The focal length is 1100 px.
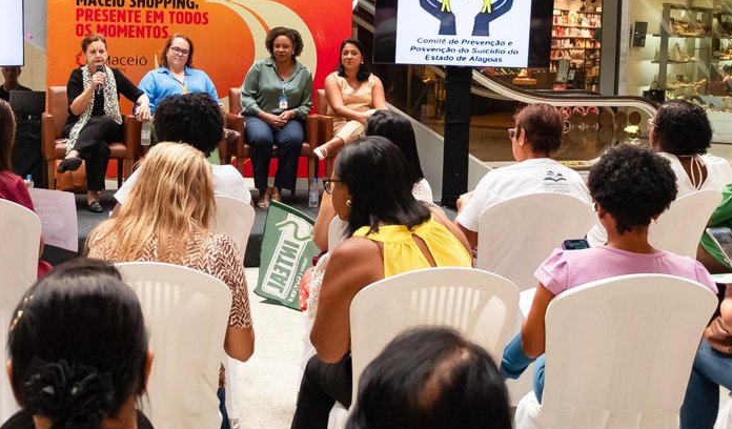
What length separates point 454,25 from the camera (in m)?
7.71

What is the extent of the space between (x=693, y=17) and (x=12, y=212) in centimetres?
1385

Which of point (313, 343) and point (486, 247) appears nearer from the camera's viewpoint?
point (313, 343)

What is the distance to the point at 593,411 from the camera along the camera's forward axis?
274 centimetres

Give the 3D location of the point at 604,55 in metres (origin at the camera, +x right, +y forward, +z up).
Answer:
(3.46, 15.91, 2.31)

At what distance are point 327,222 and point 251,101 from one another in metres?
4.41

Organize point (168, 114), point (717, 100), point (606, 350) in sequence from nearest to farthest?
point (606, 350) → point (168, 114) → point (717, 100)

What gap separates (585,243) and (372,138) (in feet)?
2.24

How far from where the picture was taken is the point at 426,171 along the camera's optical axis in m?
9.27

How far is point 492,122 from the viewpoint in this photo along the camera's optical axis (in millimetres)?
9329

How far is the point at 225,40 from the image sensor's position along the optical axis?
8749 mm

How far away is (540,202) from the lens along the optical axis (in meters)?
4.23

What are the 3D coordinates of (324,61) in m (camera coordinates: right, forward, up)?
(-0.33, 8.85, 1.23)

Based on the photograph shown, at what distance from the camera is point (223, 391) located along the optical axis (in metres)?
3.35

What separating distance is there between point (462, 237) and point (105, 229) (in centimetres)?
109

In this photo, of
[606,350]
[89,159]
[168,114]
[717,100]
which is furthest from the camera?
[717,100]

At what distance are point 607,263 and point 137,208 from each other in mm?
1317

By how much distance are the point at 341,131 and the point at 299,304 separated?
3817mm

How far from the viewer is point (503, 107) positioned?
9.42m

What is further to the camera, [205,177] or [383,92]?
[383,92]

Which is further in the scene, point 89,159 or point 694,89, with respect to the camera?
point 694,89

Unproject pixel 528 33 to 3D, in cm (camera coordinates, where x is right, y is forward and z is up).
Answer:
(115, 778, 128)

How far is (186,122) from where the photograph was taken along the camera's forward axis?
4.08 metres
